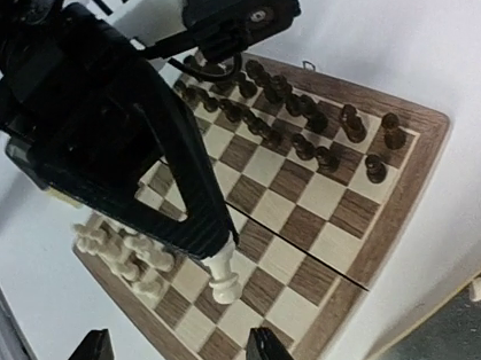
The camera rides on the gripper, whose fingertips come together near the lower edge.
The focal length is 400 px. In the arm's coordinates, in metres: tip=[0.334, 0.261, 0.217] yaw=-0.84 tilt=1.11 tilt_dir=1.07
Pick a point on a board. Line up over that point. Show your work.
Board: at (319, 231)
Spot straight below the gripper: (351, 341)
Error right in the image ≈ -0.008 m
Error up in the image ≈ 0.086 m
Image right, in the arm's axes = (cos(yaw), sin(yaw)) = (cos(-0.84), sin(-0.84)) = (0.667, -0.745)
Image up, in the arm's axes = (-sin(yaw), cos(yaw)) = (0.745, 0.667)
Move = error right × image right + error up × image up = -0.008 × (0.667, -0.745) + 0.086 × (0.745, 0.667) = (0.059, 0.063) m
Target = tip + move = (0.334, 0.261) + (0.059, 0.063) = (0.393, 0.324) m
Length of the move = √(0.059² + 0.063²) = 0.086 m
Lined up to begin with (within 0.02 m)? 0.086 ≥ 0.02, so no
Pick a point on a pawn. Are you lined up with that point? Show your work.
Pawn: at (375, 167)
Spot straight below the gripper: (351, 341)
Error right in the image ≈ 0.047 m
Error up in the image ≈ 0.112 m
Image right, in the arm's axes = (cos(yaw), sin(yaw)) = (cos(-0.84), sin(-0.84)) = (0.667, -0.745)
Image up, in the arm's axes = (-sin(yaw), cos(yaw)) = (0.745, 0.667)
Move = error right × image right + error up × image up = 0.047 × (0.667, -0.745) + 0.112 × (0.745, 0.667) = (0.115, 0.040) m
Target = tip + move = (0.334, 0.261) + (0.115, 0.040) = (0.449, 0.301) m
Length of the move = √(0.115² + 0.040²) = 0.122 m
Lined up (within 0.02 m)? 0.122 ≥ 0.02, so no
